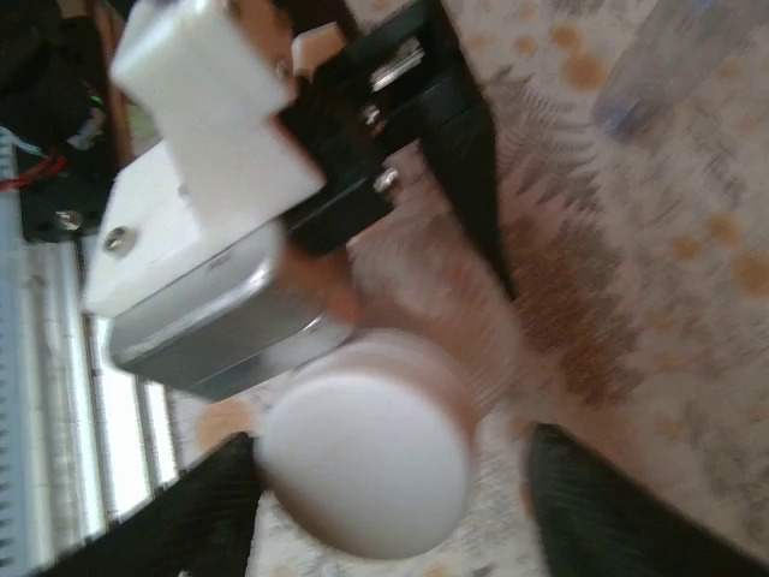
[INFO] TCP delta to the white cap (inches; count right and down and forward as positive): (-0.2, -0.5, -0.4)
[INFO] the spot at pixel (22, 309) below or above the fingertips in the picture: above
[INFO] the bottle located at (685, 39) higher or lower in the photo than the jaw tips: higher
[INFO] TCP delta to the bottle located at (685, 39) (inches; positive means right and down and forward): (7.2, -3.3, 10.1)
